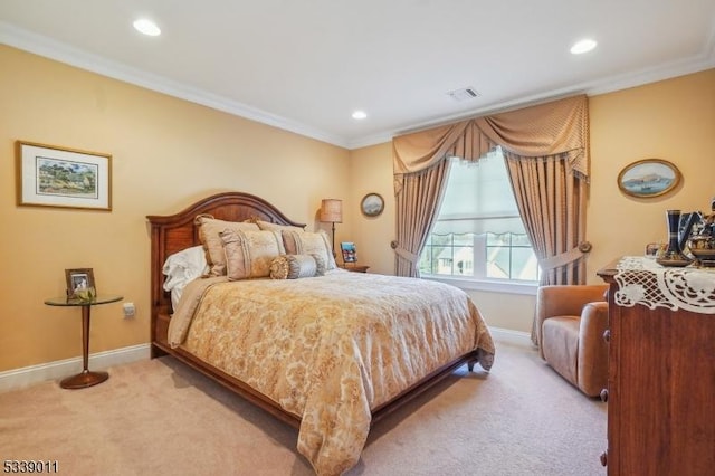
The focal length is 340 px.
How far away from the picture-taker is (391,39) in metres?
2.47

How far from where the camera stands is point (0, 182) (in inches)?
94.0

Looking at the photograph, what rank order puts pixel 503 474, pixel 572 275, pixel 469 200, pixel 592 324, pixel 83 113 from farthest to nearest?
pixel 469 200
pixel 572 275
pixel 83 113
pixel 592 324
pixel 503 474

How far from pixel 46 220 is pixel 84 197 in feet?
0.99

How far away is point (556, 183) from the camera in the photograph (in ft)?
10.7

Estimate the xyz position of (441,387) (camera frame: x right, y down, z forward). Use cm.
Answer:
(64, 113, 255)

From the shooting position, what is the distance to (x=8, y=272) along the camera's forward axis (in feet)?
7.91

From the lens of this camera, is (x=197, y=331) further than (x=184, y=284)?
No

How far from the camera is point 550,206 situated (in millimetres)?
3320

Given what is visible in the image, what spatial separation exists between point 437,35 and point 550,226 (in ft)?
6.84

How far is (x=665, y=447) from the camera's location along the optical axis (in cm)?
105

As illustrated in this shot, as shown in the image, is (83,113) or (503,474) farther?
(83,113)

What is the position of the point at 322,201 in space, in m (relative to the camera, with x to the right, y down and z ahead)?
(-0.47, -0.48, 4.48)

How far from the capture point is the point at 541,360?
310 centimetres

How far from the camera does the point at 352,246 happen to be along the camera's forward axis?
15.1ft

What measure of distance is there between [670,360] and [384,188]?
151 inches

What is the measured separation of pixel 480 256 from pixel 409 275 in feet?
2.94

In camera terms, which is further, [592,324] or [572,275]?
[572,275]

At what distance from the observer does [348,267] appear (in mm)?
4297

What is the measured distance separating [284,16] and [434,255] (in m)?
3.11

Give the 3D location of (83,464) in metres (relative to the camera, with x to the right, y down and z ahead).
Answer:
(-1.34, 1.11, 1.66)

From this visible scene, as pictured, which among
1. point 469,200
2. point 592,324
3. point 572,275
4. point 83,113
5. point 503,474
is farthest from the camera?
point 469,200

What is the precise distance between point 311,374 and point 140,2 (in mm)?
2451
